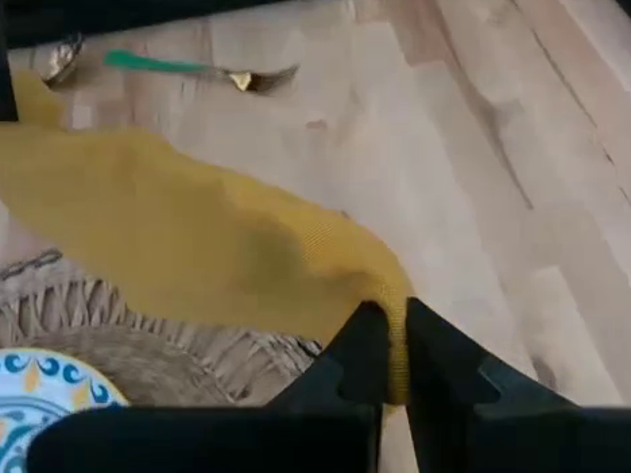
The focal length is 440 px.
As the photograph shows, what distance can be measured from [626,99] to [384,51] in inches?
8.62

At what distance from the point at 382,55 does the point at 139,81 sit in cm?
23.0

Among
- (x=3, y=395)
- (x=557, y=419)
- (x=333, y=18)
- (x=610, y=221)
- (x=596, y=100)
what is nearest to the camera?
(x=557, y=419)

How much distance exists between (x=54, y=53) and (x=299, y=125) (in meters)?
0.255

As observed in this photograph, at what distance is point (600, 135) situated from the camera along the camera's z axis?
346 millimetres

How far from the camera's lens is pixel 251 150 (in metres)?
0.371

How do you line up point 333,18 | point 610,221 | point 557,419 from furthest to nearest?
point 333,18
point 610,221
point 557,419

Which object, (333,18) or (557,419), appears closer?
(557,419)

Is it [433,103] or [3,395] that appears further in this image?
[433,103]

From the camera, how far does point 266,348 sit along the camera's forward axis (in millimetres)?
289

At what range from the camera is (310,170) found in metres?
0.355

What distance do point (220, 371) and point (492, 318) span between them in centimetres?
18.2

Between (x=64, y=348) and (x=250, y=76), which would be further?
(x=250, y=76)

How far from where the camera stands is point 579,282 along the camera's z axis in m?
0.289

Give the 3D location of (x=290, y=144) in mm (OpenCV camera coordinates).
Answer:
(-20, -77, 370)

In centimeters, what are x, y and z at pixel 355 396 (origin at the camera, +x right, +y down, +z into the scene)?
(0.6, 2.2, 6.0)

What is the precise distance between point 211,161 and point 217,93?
3.02 inches

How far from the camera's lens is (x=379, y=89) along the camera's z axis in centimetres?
39.1

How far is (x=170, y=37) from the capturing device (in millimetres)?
448

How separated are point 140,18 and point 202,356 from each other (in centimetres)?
35.7

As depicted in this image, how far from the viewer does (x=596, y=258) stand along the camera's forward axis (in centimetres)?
29.6

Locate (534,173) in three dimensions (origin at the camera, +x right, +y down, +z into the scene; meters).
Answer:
(0.174, -0.050, 0.334)

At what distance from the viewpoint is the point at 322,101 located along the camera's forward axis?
389 mm
